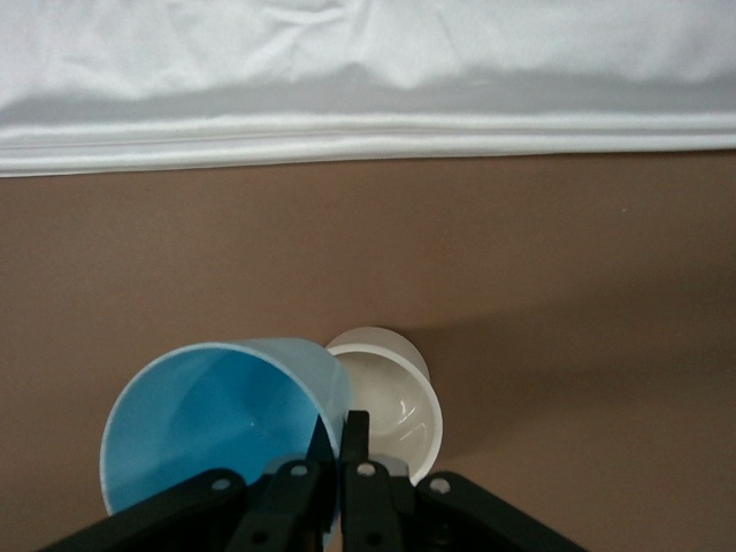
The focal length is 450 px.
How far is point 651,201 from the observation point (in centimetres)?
30.5

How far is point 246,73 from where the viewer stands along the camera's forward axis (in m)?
0.32

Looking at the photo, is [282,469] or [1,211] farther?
[1,211]

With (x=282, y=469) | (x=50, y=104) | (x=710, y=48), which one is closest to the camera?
(x=282, y=469)

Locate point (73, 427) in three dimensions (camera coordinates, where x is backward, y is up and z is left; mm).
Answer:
(-358, -119, 242)

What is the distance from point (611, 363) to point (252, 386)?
251mm

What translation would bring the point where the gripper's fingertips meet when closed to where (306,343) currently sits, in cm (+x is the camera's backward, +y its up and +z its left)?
(-1.6, 3.7, 1.6)

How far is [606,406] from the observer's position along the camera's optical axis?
316 mm

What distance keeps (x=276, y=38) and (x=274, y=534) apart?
0.33 meters

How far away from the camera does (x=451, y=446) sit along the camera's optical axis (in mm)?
329

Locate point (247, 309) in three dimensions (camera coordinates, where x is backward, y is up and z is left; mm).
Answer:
(-338, -22, 94)

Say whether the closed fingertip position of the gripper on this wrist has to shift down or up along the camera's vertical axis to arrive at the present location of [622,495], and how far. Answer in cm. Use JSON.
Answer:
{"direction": "down", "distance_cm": 9.3}

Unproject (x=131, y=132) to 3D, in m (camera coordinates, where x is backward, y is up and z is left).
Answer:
(-0.334, 0.112, 0.181)

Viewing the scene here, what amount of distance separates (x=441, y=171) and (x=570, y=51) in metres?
0.12

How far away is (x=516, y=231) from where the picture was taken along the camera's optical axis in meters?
0.32

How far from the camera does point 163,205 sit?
1.115 feet

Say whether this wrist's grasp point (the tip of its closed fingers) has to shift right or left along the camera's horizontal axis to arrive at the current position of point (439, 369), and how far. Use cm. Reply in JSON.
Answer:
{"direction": "right", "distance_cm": 6.0}

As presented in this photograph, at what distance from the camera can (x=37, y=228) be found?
1.153 ft

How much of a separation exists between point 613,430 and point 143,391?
309 millimetres

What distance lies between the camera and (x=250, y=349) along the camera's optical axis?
0.14m

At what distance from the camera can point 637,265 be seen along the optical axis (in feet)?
1.01

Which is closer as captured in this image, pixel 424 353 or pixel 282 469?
pixel 282 469

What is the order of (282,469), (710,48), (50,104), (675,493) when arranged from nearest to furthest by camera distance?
(282,469) → (710,48) → (675,493) → (50,104)

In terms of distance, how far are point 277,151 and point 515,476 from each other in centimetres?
29.6

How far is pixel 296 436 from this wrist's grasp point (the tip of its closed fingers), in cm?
4.7

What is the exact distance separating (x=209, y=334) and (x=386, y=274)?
0.14m

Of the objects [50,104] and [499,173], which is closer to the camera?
[499,173]
